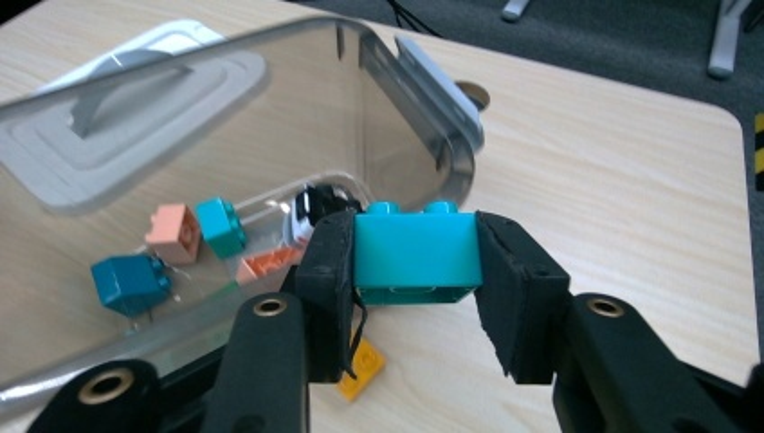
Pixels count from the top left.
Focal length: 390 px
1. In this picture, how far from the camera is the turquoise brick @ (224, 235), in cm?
Maybe 27.0 cm.
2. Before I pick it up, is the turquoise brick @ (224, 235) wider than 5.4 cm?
nope
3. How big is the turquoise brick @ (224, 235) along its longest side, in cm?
I make the turquoise brick @ (224, 235) about 4.3 cm.
